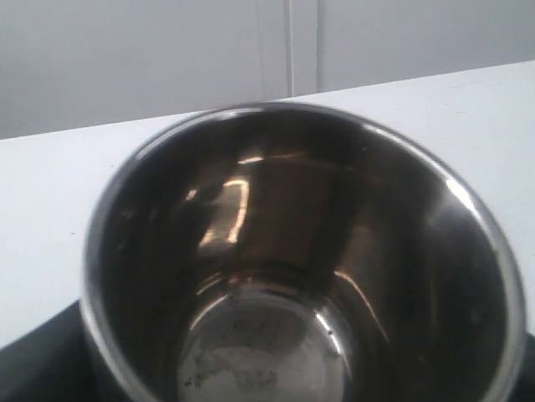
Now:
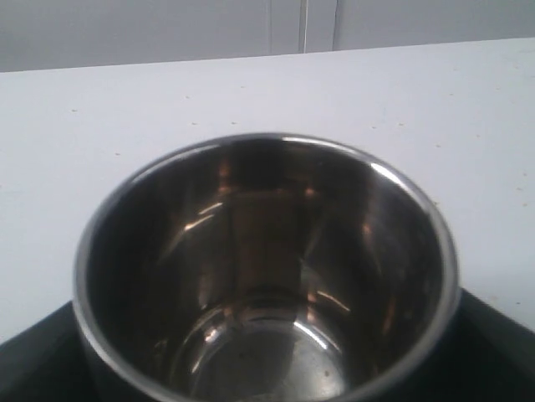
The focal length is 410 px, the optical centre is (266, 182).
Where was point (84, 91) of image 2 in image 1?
[116, 149]
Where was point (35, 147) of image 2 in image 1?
[90, 202]
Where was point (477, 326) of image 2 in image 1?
on the gripper
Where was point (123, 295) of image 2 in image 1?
on the gripper
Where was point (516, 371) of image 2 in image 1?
on the gripper
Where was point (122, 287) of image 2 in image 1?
on the gripper
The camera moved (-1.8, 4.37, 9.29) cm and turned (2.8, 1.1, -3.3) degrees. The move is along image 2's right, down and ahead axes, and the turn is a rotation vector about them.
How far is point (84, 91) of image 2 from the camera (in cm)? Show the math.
Match in image 1: (116, 149)
Lens distortion: small
Corrected for the turn = (116, 149) rotated by (-2.8, -1.1, 3.3) degrees = (109, 160)
Shift in y = 160 − 91 = 69 px
Pixels from centre = 160 − 182 = -22 px
Depth = (focal length × move down − pixels from centre × move ahead) / shift = (410 × 4.37 − (-22) × 9.29) / 69 = (1791.7 − (-204.38)) / 69 = 1996.08 / 69 = 28.9 cm
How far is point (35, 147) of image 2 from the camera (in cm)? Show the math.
Match in image 1: (90, 202)
Lens distortion: small
Corrected for the turn = (90, 202) rotated by (-2.8, -1.1, 3.3) degrees = (79, 212)
Shift in y = 212 − 147 = 65 px
Pixels from centre = 212 − 182 = 30 px
Depth = (focal length × move down − pixels from centre × move ahead) / shift = (410 × 4.37 − 30 × 9.29) / 65 = (1791.7 − 278.7) / 65 = 1513 / 65 = 23.3 cm
